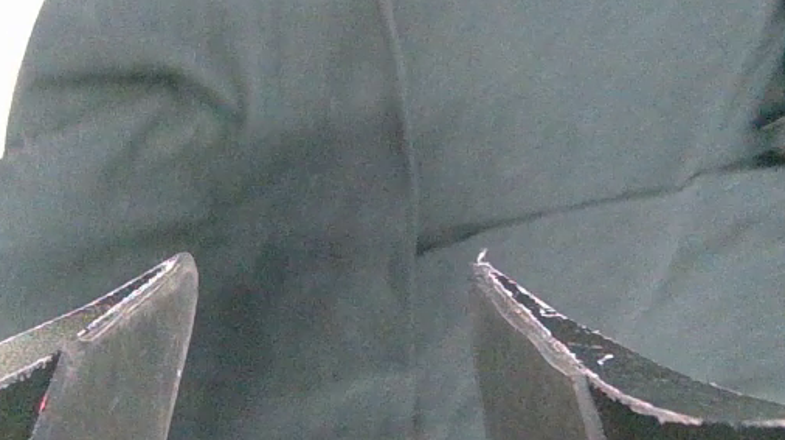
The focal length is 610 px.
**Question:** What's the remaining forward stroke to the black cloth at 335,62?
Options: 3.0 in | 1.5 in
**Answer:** 3.0 in

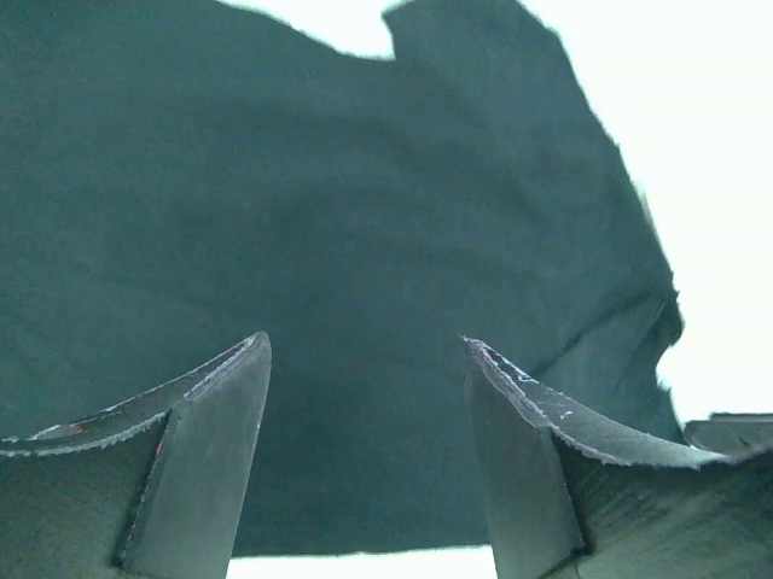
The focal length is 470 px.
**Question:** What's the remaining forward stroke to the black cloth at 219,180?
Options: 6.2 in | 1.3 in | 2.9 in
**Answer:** 6.2 in

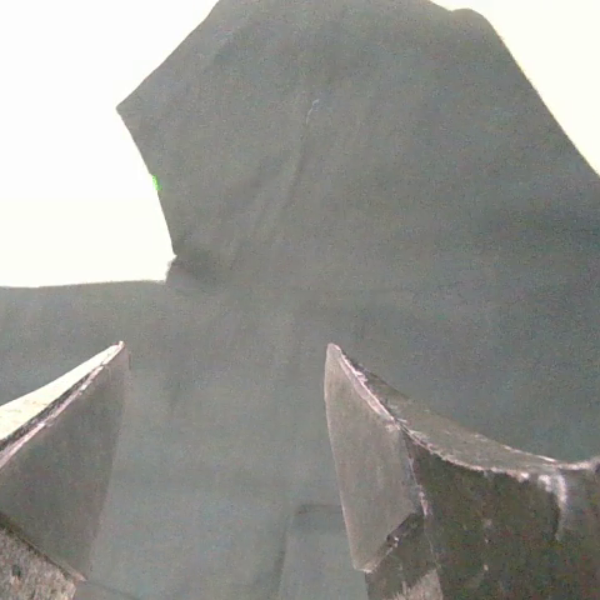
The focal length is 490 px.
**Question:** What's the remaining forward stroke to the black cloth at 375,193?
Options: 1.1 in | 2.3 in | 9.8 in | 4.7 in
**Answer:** 4.7 in

